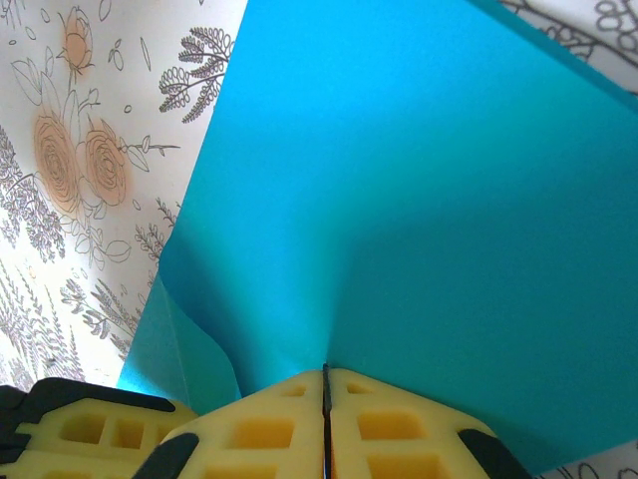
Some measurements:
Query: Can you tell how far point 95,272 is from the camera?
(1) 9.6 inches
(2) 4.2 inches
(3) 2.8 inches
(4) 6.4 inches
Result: 4
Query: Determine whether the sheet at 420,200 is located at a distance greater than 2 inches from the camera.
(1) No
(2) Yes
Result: 2
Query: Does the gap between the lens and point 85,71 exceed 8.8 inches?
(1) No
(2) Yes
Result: 1
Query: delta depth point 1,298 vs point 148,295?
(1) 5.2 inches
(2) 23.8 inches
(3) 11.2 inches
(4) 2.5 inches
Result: 1
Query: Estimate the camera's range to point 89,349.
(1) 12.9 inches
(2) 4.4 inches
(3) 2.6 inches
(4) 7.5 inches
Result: 4
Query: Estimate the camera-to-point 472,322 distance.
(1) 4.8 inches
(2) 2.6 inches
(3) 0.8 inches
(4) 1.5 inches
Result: 2
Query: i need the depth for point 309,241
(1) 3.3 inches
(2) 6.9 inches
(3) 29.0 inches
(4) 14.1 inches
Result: 1
